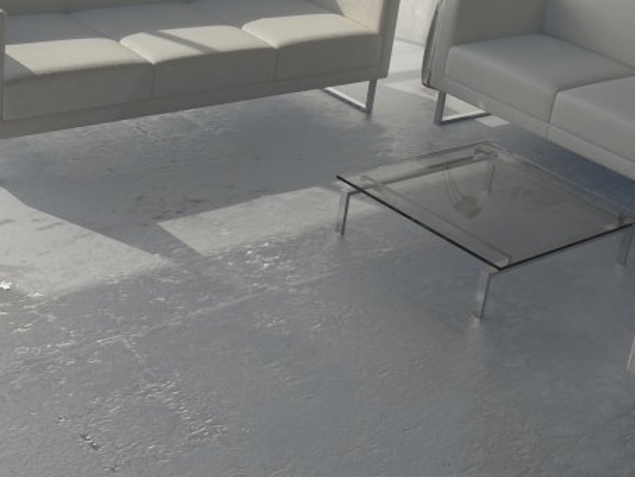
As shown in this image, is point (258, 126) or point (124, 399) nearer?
point (124, 399)

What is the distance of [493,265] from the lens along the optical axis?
368 centimetres

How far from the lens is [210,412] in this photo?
315 centimetres

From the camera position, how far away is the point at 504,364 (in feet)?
11.6

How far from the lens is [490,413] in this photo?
3310mm

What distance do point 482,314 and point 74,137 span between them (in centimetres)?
173

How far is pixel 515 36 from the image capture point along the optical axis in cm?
531

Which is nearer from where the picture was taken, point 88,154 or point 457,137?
point 88,154

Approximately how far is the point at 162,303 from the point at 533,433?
111 centimetres

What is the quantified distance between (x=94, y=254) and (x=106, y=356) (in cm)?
57

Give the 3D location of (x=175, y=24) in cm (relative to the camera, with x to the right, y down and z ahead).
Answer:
(-55, -83, 475)

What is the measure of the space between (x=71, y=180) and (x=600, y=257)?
1837 mm

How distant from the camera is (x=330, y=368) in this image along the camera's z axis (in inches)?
134

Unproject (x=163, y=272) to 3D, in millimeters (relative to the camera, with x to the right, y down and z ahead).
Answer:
(-459, 100, 3766)

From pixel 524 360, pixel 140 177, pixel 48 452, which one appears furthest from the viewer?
pixel 140 177

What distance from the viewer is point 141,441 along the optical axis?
3.01 meters

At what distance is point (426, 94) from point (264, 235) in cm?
178

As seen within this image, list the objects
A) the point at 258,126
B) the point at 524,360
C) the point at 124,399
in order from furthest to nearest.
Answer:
the point at 258,126 > the point at 524,360 > the point at 124,399

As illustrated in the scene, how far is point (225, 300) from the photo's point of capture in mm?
3664

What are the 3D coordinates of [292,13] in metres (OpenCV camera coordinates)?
(-0.11, -0.94, 5.12)

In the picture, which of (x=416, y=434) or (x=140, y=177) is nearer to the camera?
(x=416, y=434)

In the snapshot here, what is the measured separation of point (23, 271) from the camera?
366cm

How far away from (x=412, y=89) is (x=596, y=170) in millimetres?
1019
